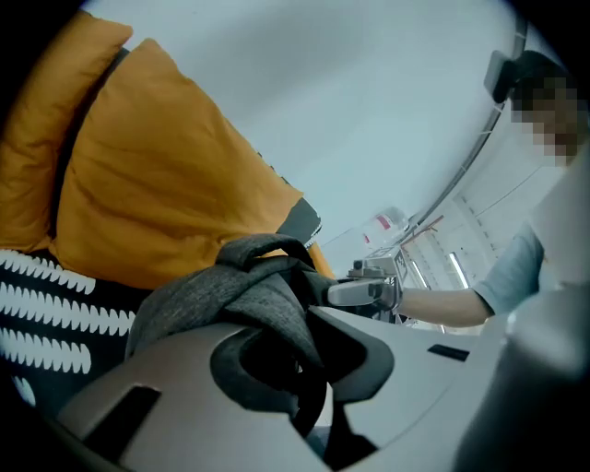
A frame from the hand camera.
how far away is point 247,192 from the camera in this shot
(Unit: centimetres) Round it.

Depth: 25 cm.

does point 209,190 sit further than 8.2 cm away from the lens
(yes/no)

Yes

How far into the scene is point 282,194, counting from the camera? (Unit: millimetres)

About 349 mm.

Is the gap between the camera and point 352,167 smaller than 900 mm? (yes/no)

Yes

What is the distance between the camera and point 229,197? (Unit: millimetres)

Maybe 230 mm.

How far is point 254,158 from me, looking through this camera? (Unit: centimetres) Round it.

24 cm.

